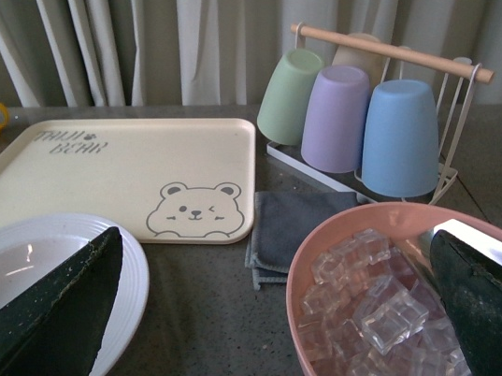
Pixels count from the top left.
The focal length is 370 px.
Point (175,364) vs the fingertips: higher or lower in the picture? Lower.
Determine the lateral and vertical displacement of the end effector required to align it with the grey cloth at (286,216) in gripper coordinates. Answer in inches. Right 1.5 inches and down 8.0 inches.
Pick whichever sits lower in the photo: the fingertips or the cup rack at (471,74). The fingertips.
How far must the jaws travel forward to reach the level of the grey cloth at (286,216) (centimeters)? About 25.7 centimeters.
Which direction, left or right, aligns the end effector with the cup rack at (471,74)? Right.
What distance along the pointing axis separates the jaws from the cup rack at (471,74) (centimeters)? About 27.5 centimeters.
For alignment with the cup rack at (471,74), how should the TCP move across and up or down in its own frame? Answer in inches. Right 8.3 inches and down 1.6 inches.
